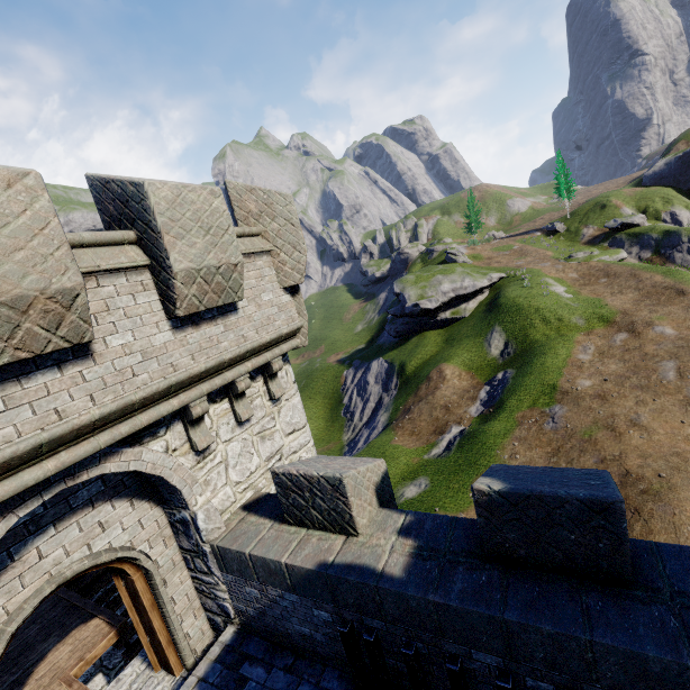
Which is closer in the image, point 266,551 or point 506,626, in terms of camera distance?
point 506,626

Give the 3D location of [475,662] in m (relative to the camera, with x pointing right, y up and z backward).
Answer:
(1.40, -3.41, -3.89)

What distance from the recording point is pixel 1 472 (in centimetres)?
354

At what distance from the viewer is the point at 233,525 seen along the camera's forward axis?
6036 millimetres

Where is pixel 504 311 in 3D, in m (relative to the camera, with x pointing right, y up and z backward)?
(16.51, 3.45, -37.62)

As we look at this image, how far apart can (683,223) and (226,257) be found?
6604cm

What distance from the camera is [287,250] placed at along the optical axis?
740cm

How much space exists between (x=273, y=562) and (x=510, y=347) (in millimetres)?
34467

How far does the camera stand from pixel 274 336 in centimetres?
706

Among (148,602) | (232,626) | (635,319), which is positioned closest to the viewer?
(148,602)

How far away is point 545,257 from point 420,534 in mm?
52517

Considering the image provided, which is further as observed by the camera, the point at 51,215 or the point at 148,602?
the point at 148,602

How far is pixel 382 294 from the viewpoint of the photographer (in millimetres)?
72763

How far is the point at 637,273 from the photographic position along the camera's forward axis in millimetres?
36467

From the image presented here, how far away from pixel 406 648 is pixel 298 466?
2547 mm

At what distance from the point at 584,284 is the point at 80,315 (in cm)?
4594

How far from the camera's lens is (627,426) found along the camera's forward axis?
21618 millimetres

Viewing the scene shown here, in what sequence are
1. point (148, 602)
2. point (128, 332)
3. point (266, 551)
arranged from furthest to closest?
point (148, 602) > point (266, 551) > point (128, 332)

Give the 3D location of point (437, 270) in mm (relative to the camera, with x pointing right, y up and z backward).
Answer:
(12250, 9915, -47824)

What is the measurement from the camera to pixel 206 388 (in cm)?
571

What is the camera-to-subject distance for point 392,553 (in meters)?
4.63

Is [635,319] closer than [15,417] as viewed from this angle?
No

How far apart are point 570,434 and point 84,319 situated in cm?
2610
